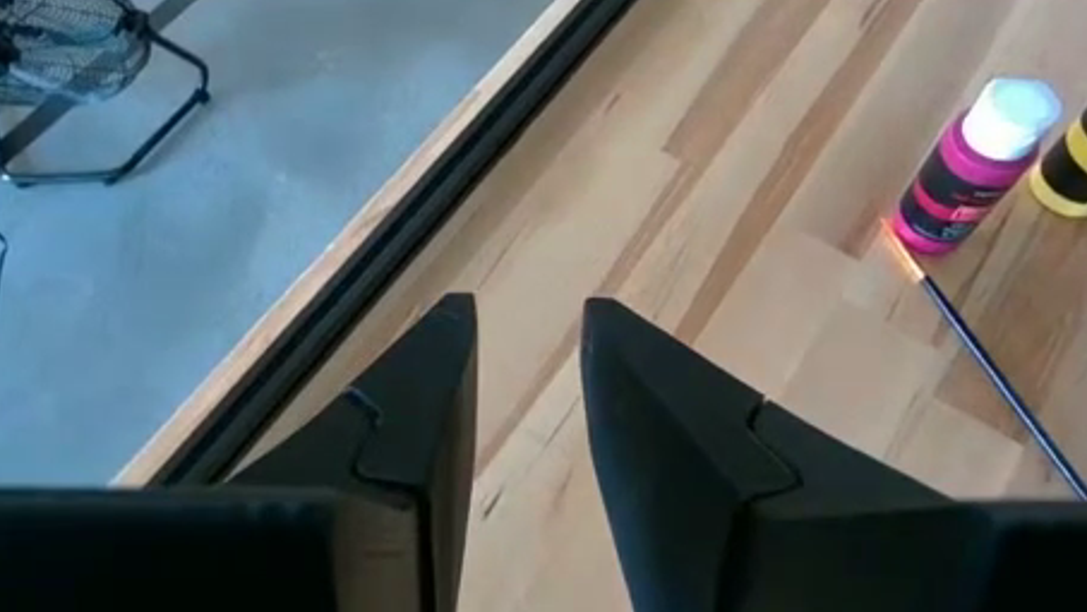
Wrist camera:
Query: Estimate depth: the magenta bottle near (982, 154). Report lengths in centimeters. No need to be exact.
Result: The magenta bottle near (982, 154) sits about 31 cm away.
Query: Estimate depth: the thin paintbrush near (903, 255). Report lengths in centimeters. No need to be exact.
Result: The thin paintbrush near (903, 255) sits about 37 cm away.
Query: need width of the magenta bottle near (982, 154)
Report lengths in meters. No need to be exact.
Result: About 0.03 m.
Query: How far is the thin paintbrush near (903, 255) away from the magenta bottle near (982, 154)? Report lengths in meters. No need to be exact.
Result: Roughly 0.08 m in a straight line.
